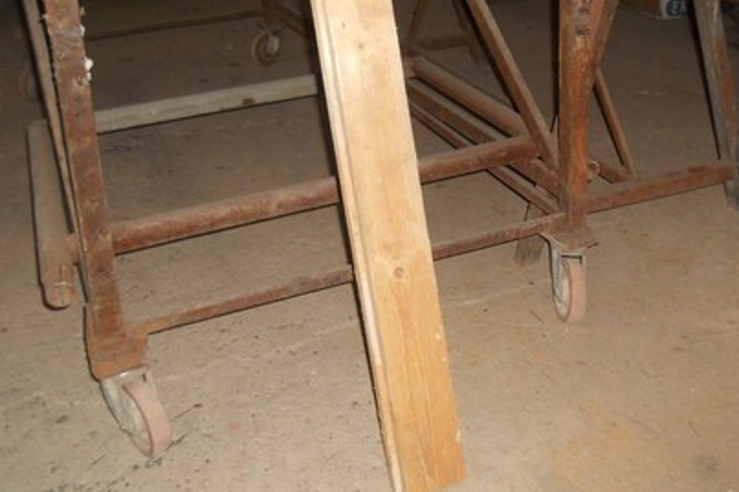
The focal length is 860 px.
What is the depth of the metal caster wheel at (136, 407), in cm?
140.0
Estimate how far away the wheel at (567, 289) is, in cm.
173.1
